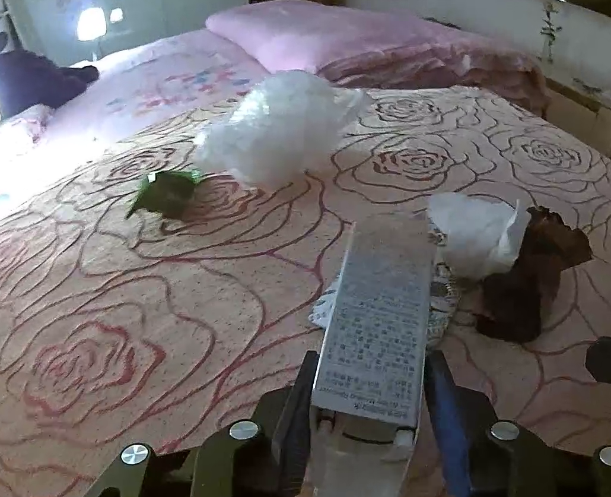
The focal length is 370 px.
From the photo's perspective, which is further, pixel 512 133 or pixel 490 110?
pixel 490 110

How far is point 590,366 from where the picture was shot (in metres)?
0.10

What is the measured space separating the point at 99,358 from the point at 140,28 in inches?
140.12

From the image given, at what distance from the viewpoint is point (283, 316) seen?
0.16 metres

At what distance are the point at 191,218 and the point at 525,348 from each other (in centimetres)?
20.0

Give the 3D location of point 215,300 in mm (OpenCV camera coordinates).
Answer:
(-44, 24, 173)

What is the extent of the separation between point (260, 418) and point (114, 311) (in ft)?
0.40

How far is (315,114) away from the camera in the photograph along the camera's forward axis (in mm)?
211

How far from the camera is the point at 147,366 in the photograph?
5.77 inches

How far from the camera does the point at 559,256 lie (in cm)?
13.9

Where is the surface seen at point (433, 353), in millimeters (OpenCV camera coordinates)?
(41, 34, 110)

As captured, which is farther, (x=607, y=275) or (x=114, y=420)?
(x=607, y=275)

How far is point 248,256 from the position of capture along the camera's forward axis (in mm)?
194

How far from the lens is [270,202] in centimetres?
23.0

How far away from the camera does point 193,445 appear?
4.73 inches

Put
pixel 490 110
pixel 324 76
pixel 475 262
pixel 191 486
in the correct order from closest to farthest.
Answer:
pixel 191 486 < pixel 475 262 < pixel 490 110 < pixel 324 76

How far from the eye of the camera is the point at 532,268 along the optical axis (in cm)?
14.1

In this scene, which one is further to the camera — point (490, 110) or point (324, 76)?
point (324, 76)

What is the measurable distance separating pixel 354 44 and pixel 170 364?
0.80 meters

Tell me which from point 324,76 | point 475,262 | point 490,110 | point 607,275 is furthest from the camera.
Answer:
point 324,76

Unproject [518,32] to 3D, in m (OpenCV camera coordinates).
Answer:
(1.217, -1.366, 1.687)

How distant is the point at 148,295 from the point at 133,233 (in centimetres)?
5.7

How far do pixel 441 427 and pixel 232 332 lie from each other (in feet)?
0.34
